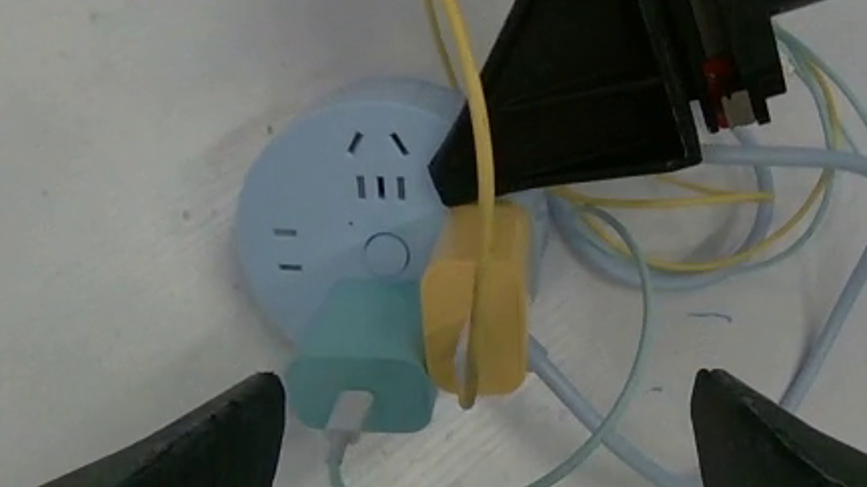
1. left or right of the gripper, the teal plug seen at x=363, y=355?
left
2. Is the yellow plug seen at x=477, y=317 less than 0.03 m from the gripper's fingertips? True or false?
false
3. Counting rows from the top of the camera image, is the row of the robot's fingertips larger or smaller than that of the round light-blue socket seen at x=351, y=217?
larger
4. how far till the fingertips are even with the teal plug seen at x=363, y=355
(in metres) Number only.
0.042
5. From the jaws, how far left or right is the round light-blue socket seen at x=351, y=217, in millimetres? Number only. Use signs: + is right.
-47
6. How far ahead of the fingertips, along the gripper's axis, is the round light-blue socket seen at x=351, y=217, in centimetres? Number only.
8.8
